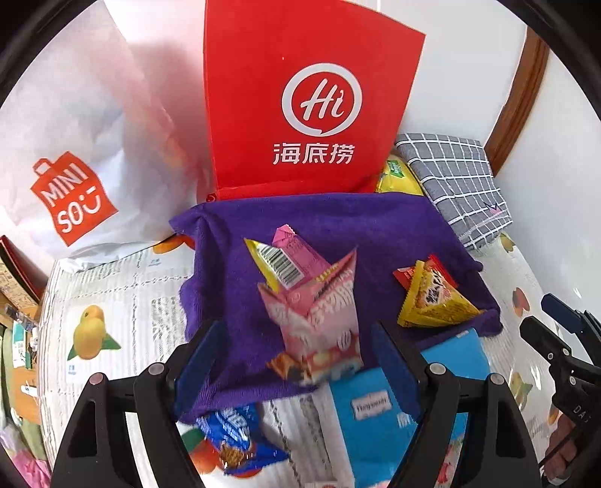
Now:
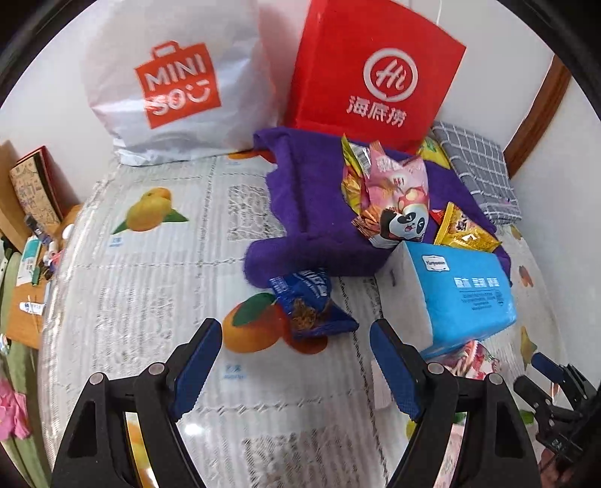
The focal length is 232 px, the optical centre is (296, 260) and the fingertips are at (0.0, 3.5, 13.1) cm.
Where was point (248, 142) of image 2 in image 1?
[169, 229]
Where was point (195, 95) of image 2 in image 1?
[89, 205]
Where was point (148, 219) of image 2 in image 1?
[90, 345]
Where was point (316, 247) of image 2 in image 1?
[228, 398]
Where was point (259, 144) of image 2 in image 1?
[179, 231]
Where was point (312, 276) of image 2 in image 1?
[234, 417]
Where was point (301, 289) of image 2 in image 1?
[223, 434]
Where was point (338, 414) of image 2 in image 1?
out of view
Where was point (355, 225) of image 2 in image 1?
[271, 368]
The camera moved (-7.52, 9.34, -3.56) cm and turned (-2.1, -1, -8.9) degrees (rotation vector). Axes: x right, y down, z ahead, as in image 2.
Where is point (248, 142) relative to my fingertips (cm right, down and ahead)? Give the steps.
Same point in image 1: (169, 229)
Lens distortion: too large to triangulate
Depth ≈ 27.8 cm
Right of the camera ≈ -6.4 cm
Down from the camera ≈ -15.9 cm
From the fingertips = (right, down, depth) - fingertips = (-6.4, -15.9, 27.8) - (0.0, 3.5, 13.1) = (-6.4, -19.4, 14.7) cm
Between the fingers? no
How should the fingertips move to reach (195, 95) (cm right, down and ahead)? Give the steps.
Same point in image 1: (89, 205)
Lens distortion: too large to triangulate
Depth ≈ 18.8 cm
Right of the camera ≈ -11.1 cm
Down from the camera ≈ -18.2 cm
From the fingertips = (right, down, depth) - fingertips = (-11.1, -18.2, 18.8) - (0.0, 3.5, 13.1) = (-11.1, -21.7, 5.7) cm
Between the fingers? no
